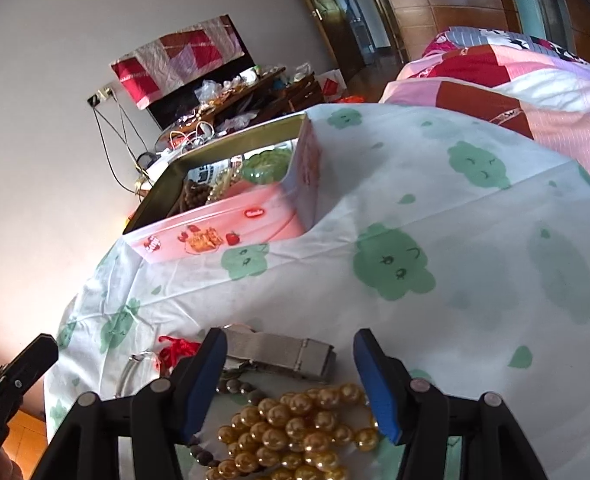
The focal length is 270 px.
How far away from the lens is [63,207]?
101.5 centimetres

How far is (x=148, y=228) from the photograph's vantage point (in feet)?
0.72

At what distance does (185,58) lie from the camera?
122.4cm

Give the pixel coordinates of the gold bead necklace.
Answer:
(289, 442)

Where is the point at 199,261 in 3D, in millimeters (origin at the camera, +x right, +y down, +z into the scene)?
(-87, 19, 231)

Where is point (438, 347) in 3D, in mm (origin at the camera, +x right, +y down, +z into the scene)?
(70, 50, 106)

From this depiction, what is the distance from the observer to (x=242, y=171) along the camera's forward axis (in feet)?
0.86

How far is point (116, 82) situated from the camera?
1064 millimetres

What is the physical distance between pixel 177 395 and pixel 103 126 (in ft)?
5.29

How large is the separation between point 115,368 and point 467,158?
0.35m

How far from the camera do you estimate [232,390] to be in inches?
5.05

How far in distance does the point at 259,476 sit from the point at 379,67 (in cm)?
395.6

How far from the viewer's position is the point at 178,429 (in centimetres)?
5.6

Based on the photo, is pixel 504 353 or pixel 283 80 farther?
pixel 283 80

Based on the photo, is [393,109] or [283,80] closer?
[393,109]

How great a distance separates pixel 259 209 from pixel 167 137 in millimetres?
1489

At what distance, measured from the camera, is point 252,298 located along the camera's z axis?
177 mm

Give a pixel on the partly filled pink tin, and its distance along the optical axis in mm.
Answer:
(217, 230), 211 mm
